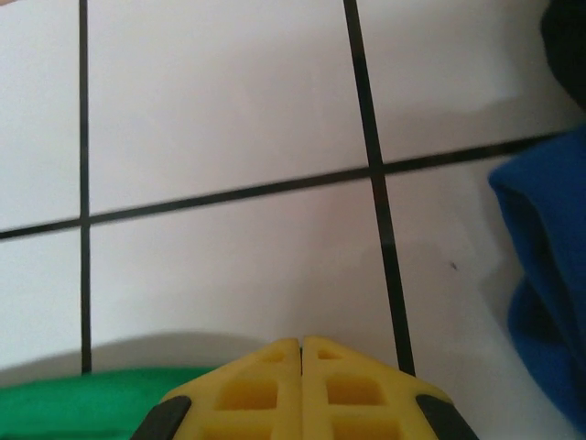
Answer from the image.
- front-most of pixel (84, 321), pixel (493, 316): Pixel (493, 316)
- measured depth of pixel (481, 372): 9 centimetres
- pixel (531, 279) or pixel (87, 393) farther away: Pixel (87, 393)
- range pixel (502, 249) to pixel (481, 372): 3 centimetres
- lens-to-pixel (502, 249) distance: 9 centimetres
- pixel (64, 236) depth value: 13 centimetres
